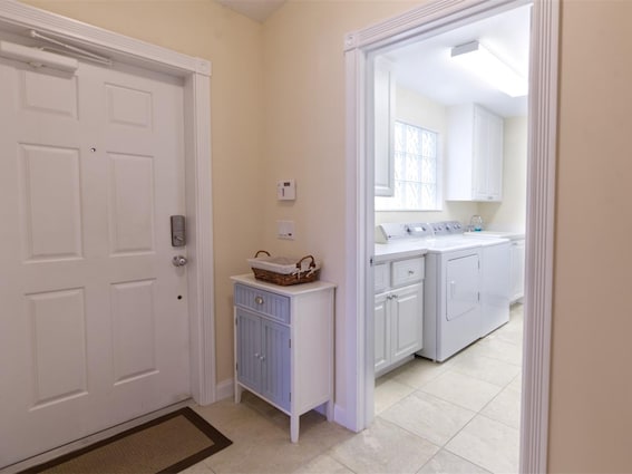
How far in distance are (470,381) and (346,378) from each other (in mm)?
1063

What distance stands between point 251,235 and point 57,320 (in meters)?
1.15

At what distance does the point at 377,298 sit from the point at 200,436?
1.28 m

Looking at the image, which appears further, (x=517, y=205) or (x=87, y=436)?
(x=517, y=205)

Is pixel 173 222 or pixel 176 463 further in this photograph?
pixel 173 222

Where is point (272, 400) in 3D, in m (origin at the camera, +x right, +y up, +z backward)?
(-0.24, -0.90, -1.97)

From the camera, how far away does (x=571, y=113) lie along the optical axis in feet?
4.05

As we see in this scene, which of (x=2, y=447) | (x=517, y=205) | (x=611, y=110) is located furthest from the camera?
(x=517, y=205)

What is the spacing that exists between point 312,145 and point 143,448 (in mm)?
1839

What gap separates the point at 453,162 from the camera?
4.08m

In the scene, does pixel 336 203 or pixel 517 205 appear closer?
pixel 336 203

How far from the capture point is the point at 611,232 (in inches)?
46.5

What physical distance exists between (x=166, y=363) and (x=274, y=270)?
0.92 metres

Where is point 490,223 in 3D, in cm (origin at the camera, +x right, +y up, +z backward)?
(232, 18, -472)

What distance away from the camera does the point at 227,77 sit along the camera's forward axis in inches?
89.5

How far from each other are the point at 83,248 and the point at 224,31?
1526 millimetres

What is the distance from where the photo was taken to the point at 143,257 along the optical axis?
6.77ft

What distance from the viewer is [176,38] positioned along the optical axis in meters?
2.05

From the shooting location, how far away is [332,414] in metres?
2.06

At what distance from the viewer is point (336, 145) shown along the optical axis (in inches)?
78.0

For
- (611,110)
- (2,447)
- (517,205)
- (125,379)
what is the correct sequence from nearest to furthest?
1. (611,110)
2. (2,447)
3. (125,379)
4. (517,205)

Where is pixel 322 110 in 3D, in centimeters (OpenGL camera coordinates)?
(4, 72, -204)

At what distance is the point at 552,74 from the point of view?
1.25m
